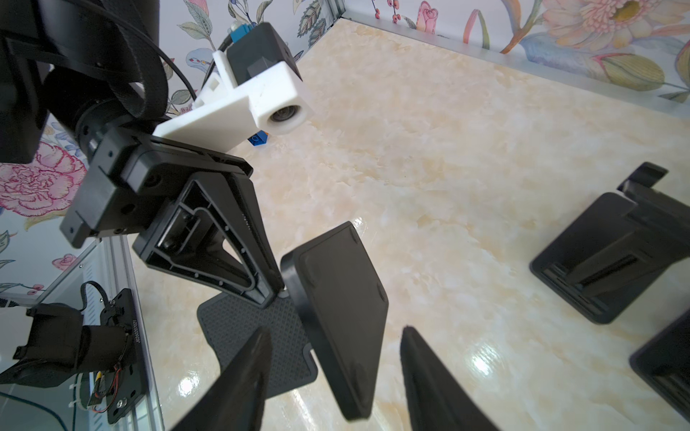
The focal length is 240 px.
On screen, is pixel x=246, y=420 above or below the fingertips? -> Below.
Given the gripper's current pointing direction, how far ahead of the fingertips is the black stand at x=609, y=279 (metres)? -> ~0.092 metres.
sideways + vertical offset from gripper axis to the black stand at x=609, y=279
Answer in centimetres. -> Right: 22.4 centimetres and down: 5.1 centimetres.
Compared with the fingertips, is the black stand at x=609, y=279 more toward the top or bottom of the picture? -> Top.
